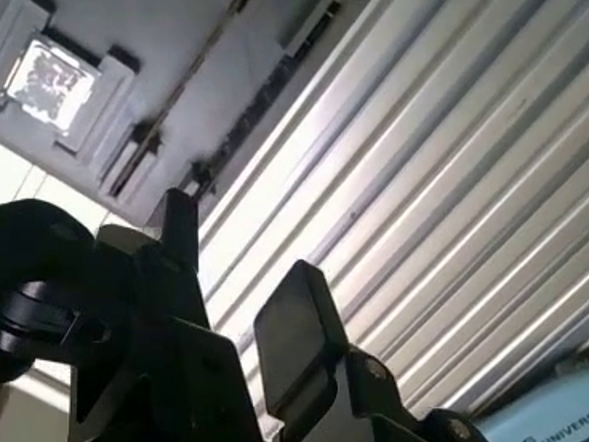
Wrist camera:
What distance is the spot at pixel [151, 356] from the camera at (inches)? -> 3.5 inches
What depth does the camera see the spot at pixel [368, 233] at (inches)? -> 14.5 inches
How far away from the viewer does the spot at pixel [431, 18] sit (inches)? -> 12.9 inches
